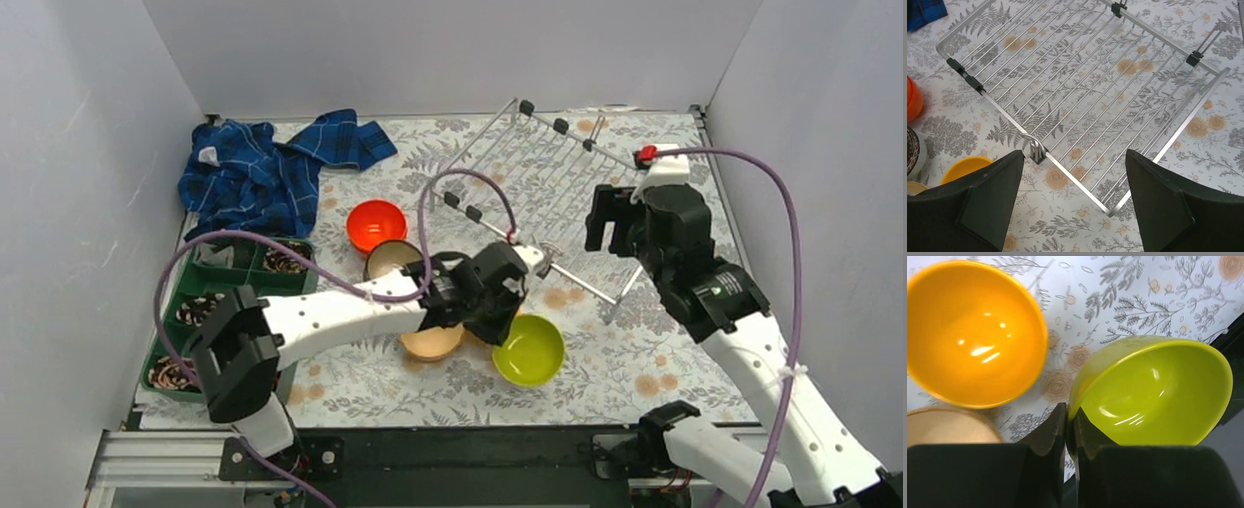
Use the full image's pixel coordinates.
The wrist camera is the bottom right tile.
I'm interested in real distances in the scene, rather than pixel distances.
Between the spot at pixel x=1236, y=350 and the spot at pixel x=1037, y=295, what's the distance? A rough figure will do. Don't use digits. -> Twenty-eight centimetres.
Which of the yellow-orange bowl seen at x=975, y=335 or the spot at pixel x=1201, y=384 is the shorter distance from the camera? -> The spot at pixel x=1201, y=384.
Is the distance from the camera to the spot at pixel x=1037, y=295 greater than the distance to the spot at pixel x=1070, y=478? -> No.
